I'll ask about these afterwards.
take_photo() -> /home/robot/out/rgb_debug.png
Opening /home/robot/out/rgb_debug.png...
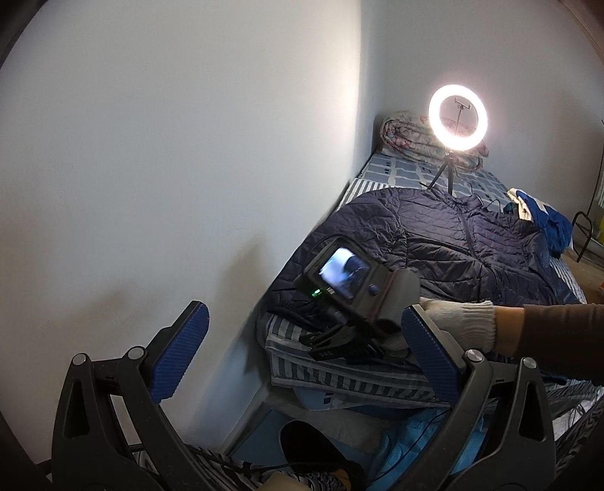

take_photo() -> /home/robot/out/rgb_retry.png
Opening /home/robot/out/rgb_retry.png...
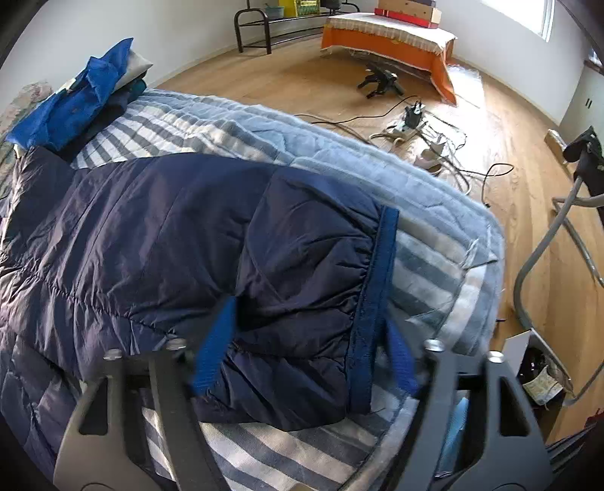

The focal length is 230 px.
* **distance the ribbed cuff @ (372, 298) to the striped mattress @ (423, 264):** 5.5 cm
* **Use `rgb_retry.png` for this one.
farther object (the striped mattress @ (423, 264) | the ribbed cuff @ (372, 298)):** the striped mattress
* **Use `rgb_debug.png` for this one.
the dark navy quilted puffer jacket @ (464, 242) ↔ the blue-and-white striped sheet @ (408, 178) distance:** 58.1 cm
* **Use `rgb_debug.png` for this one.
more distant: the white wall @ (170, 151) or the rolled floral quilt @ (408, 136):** the rolled floral quilt
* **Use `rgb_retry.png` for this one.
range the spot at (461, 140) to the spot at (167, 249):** 105.0 cm
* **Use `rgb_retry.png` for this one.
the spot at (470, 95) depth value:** 100.4 cm
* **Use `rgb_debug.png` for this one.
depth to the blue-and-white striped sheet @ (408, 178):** 102.7 cm
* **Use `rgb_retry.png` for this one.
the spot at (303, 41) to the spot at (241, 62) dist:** 69.9 cm
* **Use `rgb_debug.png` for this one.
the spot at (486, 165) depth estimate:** 142.8 cm
